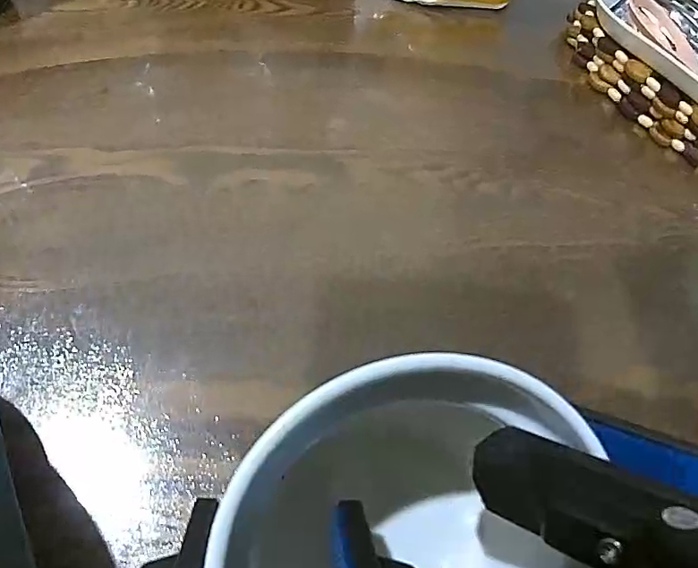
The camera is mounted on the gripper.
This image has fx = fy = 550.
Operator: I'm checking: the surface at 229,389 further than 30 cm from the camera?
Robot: No.
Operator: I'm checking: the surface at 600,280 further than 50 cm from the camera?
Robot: No.
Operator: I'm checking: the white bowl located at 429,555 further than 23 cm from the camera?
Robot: No.
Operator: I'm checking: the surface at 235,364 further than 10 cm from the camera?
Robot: Yes.
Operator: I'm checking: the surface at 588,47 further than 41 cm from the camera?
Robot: No.
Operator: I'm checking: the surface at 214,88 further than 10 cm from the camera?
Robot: Yes.
